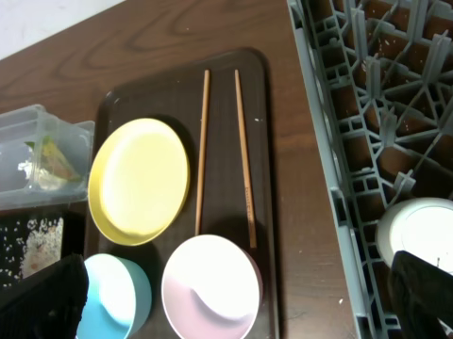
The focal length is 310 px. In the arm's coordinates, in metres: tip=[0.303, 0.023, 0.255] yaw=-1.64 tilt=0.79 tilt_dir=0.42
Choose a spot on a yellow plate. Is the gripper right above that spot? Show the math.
Yellow plate: at (139, 172)
Spot straight below the gripper: (339, 257)
Error right in the picture: about -0.276 m
Error up in the picture: about 0.117 m
Picture right, in the arm's axes = (cos(yaw), sin(yaw)) = (cos(-1.64), sin(-1.64)) = (-0.069, -0.998)
Picture up, in the arm's axes = (-sin(yaw), cos(yaw)) = (0.998, -0.069)
Move = error right * picture right + error up * picture up = -0.276 * (-0.069, -0.998) + 0.117 * (0.998, -0.069) = (0.136, 0.267) m
Target = tip + move = (0.303, 0.023) + (0.136, 0.267) = (0.439, 0.290) m
Distance to move = sqrt(0.136^2 + 0.267^2) = 0.300 m
Lined up (within 0.02 m)? 0.300 >= 0.02, so no
